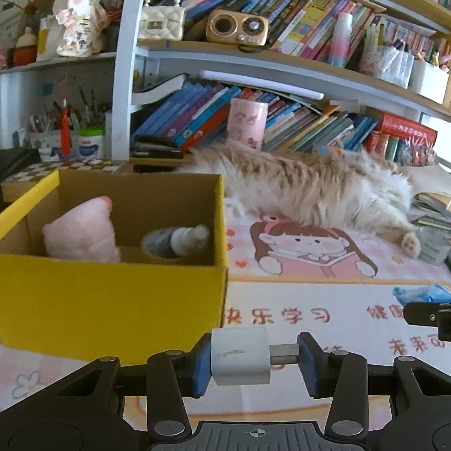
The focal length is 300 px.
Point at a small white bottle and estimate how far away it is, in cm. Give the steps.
Position in the image: (168, 243)
Edges: (174, 227), (177, 257)
Span in pixels = sqrt((177 - 174)^2 + (257 - 227)^2) = 30 px
Physical span: about 3.4 cm
Distance from the camera = focal length * physical span / span in pixels = 300 * 3.4 / 30 = 34.0 cm
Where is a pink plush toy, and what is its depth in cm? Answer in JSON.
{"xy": [83, 234], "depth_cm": 25.9}
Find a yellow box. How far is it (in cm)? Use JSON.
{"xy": [132, 309], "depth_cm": 20.9}
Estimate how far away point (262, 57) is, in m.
0.567
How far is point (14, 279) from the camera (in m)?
0.179
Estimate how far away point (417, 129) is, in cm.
74.8
